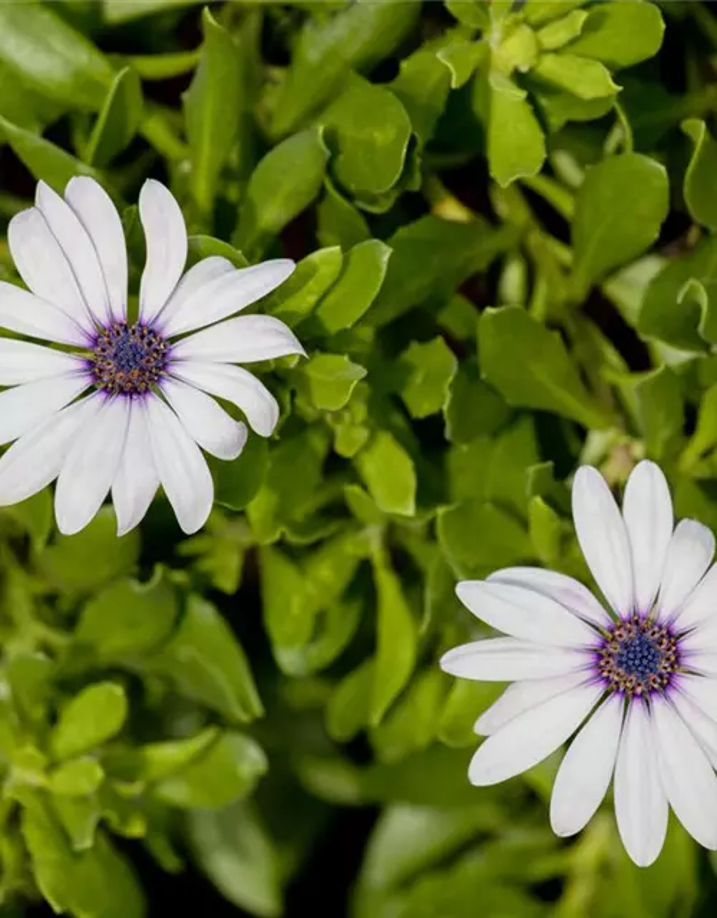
Check the length of the white flower petal near <640, 789>. Report lengths in centimeters. Tell me briefly.
Somewhere around 2.6 cm.

Teleop here, how wide is the flower disc floret near <638, 657> so I can set the jaws, in centimeters? Tell me briefly.
Around 1.3 cm, I'd say.

Before the grasp: does the green leaf near <212, 109> fit within a 2.4 cm grip aperture?
Yes.

narrower than 3 cm, the blue flower center near <128, 359>?
Yes.

Tell me how wide the white flower petal near <640, 789> is. Report lengths in centimeters. Tell me briefly.
0.7 cm or so.

What depth does the camera see the white flower petal near <640, 789> at, in centimeters? Tell me briefly.
Around 32.6 cm.

